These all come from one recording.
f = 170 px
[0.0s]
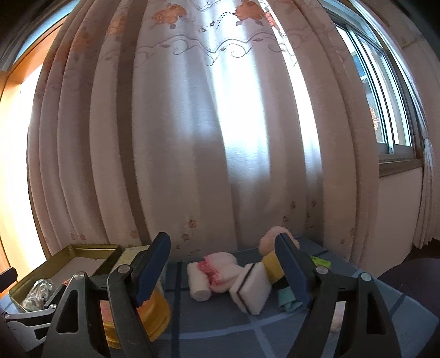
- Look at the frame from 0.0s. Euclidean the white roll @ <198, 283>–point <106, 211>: 245 millimeters
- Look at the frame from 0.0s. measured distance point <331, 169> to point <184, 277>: 351 millimeters
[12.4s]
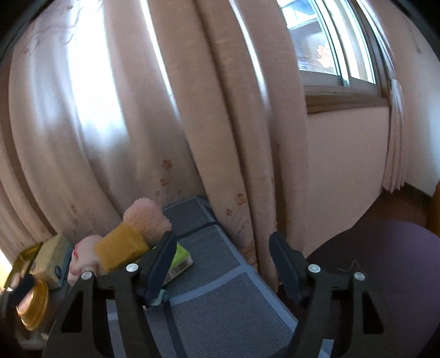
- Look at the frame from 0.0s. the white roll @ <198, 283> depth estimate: 231 millimeters
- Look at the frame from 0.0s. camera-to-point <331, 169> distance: 281 millimeters
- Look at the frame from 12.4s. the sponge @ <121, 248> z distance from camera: 175 millimeters
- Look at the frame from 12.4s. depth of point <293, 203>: 329 millimeters
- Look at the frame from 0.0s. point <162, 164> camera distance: 315 millimeters
